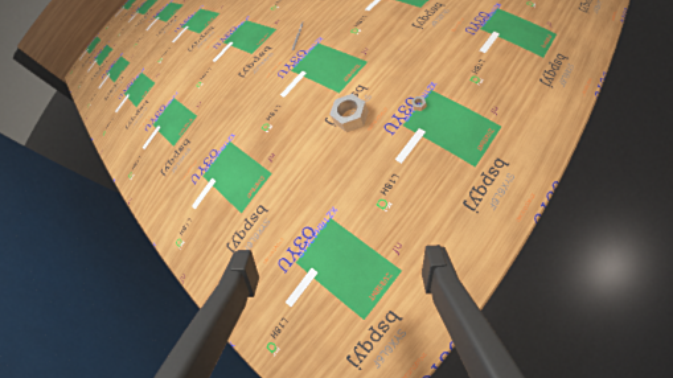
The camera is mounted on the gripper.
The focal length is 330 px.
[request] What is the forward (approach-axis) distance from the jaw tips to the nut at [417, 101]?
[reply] Still 19.5 cm.
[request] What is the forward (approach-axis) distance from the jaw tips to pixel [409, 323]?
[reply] Still 3.4 cm.
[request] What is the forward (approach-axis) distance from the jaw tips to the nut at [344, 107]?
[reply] Still 20.5 cm.
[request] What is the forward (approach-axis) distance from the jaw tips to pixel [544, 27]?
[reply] Still 25.4 cm.
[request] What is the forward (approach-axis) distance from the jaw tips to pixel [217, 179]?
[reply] Still 18.6 cm.
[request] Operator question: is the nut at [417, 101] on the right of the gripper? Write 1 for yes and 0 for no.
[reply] 1
